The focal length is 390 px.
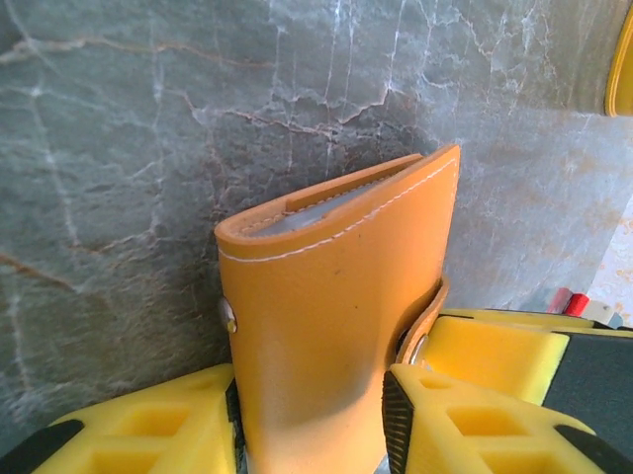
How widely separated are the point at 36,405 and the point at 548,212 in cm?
27.5

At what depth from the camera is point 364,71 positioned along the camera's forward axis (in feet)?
0.303

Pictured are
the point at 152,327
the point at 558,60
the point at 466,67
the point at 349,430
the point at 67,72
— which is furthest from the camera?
the point at 558,60

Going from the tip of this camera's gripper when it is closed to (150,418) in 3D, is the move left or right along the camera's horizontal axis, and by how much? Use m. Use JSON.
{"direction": "left", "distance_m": 0.031}

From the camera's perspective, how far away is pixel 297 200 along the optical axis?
0.080 meters

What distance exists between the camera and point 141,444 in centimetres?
5.8

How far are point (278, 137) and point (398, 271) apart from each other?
0.042 metres

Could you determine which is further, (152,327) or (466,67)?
(466,67)

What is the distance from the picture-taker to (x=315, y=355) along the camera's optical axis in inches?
3.07

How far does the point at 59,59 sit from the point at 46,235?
0.99 inches

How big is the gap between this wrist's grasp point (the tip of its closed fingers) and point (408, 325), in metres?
0.033

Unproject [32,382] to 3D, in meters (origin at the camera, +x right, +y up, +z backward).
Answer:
(-0.046, -0.024, -0.063)

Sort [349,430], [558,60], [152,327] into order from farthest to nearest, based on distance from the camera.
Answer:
[558,60]
[349,430]
[152,327]

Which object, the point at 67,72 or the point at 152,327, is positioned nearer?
the point at 67,72

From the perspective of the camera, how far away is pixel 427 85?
0.112m

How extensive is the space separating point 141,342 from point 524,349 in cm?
9.4

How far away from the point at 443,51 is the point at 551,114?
0.377ft

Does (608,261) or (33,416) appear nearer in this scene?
(33,416)

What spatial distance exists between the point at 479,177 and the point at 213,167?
0.397 feet

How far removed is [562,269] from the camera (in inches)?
13.48

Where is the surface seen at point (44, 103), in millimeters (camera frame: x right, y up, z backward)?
(-36, 18, -52)

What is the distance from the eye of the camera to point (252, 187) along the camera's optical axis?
0.266 ft

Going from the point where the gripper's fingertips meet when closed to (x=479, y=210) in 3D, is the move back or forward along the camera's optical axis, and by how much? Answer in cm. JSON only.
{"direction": "forward", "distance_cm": 7.5}

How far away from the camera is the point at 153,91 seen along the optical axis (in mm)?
61

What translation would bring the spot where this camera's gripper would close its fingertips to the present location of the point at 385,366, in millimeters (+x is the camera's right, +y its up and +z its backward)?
(19, 0, -12)

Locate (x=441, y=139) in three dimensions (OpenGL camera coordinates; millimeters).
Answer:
(43, 32, -127)

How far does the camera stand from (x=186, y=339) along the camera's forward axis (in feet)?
0.268
